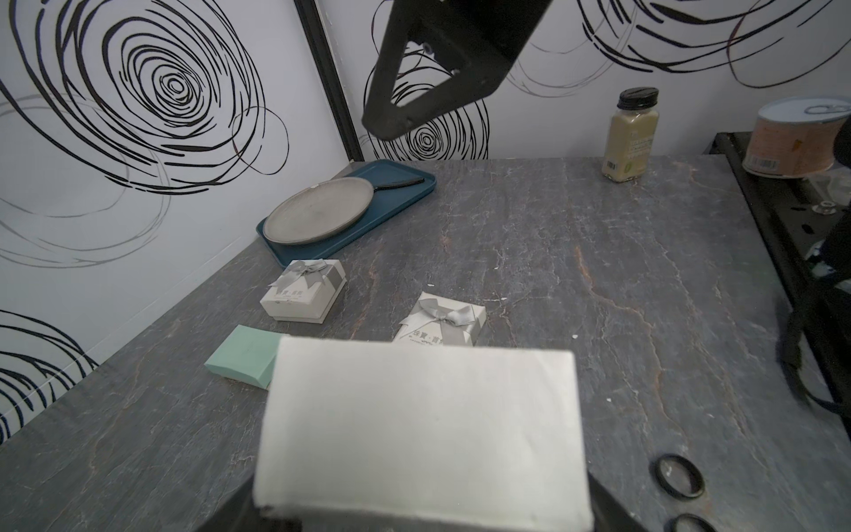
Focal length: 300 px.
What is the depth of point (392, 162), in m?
0.652
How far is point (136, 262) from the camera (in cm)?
44.7
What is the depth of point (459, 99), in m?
0.152
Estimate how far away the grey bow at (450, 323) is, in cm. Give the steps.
Physical span ≈ 7.3 cm
Edge pixels: (408, 316), (480, 328)
Span in pixels = √((480 − 408)² + (328 − 316)²) = 73 px
Depth = focal length × physical span ÷ span in pixels = 300 × 7.3 ÷ 73 = 30.0 cm
